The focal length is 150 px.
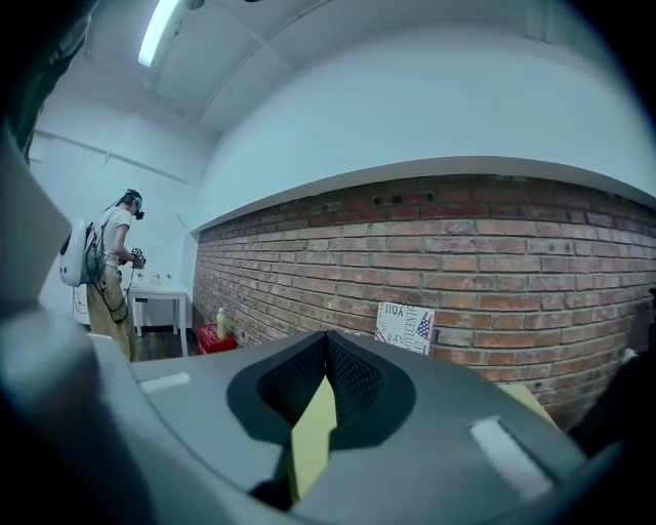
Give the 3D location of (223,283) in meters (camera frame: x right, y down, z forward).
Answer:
(-0.843, 0.204, 1.120)

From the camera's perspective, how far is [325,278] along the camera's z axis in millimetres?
631

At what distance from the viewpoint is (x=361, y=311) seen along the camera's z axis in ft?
1.75

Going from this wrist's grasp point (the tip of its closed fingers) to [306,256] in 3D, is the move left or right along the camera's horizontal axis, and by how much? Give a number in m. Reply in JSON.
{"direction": "left", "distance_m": 0.086}

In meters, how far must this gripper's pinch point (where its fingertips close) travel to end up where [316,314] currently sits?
0.56

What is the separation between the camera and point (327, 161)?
21.18 inches

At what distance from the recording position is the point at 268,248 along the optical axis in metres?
0.86

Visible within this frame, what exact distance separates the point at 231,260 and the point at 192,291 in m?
1.32

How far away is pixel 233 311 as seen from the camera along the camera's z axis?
3.261 ft

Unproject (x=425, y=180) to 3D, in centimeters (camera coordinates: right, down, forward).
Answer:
(34.9, -27.6, 46.5)

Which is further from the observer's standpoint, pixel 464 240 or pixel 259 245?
pixel 259 245

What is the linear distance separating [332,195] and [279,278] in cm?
48.4

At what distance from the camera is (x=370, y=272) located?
53.7 centimetres

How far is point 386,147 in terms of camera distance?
41.8 centimetres

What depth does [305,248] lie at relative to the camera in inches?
27.79

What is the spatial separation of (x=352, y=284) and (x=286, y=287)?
34.1cm

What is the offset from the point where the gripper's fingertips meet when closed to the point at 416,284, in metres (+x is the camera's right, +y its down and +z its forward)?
(0.291, 0.030, 0.345)

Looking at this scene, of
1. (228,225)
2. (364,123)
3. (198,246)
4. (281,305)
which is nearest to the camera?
(364,123)

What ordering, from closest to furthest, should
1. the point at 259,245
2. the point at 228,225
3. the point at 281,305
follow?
the point at 281,305 < the point at 259,245 < the point at 228,225

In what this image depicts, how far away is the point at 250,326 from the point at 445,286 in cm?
101.3

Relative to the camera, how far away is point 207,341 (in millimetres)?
811

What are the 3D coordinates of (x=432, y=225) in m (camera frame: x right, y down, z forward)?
(0.341, -0.109, 0.446)

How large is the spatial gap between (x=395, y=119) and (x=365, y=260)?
0.53m

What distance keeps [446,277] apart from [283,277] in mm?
684

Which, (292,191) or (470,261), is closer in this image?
(470,261)

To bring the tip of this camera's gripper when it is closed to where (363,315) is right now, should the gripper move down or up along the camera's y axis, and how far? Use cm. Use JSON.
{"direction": "down", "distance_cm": 15.0}

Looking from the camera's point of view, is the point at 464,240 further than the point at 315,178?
No
